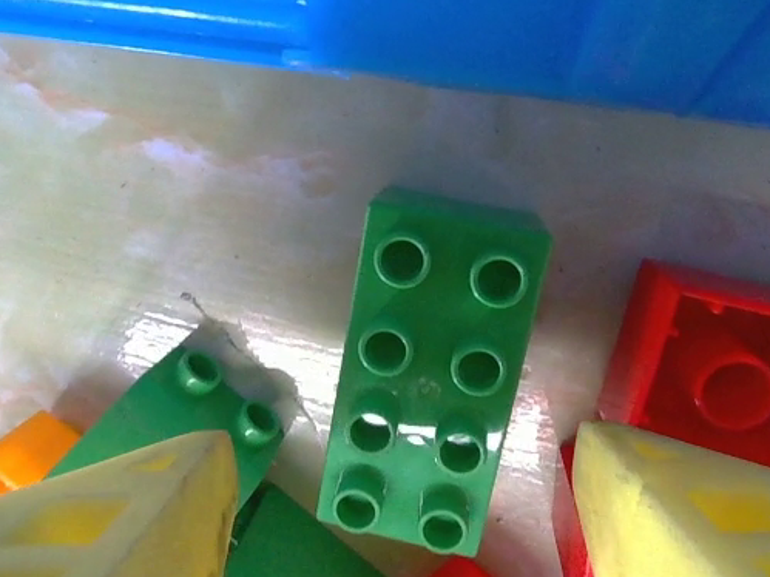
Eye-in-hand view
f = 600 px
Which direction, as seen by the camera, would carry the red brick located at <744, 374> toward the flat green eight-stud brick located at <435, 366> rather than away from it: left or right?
Left
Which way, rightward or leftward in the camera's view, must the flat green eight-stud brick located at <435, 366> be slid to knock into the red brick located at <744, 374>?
Rightward
